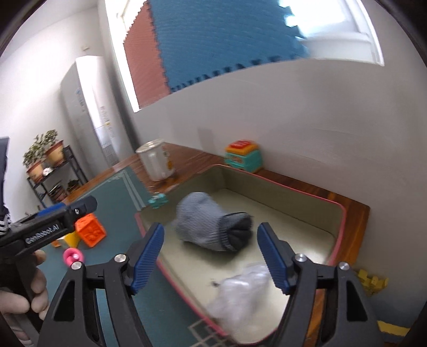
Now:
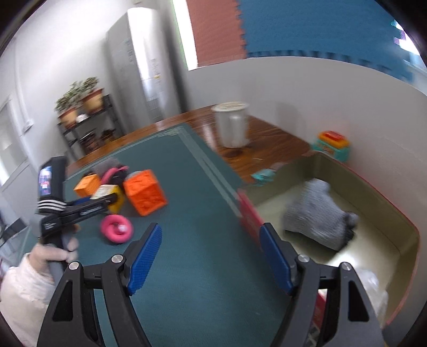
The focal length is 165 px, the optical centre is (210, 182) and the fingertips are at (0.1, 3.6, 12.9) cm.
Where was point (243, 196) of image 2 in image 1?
[137, 218]
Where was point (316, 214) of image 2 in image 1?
[192, 224]
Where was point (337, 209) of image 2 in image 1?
[216, 215]
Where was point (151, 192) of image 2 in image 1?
[92, 227]
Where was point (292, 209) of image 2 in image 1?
[174, 223]
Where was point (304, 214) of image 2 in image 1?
[182, 226]
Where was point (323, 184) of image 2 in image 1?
[200, 195]
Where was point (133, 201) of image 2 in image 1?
[82, 236]
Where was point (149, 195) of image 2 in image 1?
[92, 230]
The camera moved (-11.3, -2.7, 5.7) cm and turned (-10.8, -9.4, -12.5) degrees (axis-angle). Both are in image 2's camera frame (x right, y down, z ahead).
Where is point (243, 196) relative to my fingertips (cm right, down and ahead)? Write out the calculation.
Match in image 1: (137, 218)
Lens distortion: too large to triangulate
Estimated depth ~ 18.6 cm
Right of the camera ~ 3.9 cm
Down from the camera ~ 1.6 cm
Offset = (right, down, depth) - fingertips = (3.9, 1.6, 18.6) - (0.1, 3.6, 12.9) = (3.8, -2.0, 5.7) cm
Would closing now pinch that exact spot? no
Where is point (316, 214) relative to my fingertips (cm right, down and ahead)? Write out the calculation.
Match in image 1: (192, 224)
Lens distortion: too large to triangulate
Estimated depth ~ 15.8 cm
Right of the camera ~ 12.3 cm
Down from the camera ~ 3.7 cm
Offset = (right, down, depth) - fingertips = (12.3, 3.7, 15.8) - (0.1, 3.6, 12.9) = (12.2, 0.1, 2.9) cm
Would closing now pinch that exact spot? no
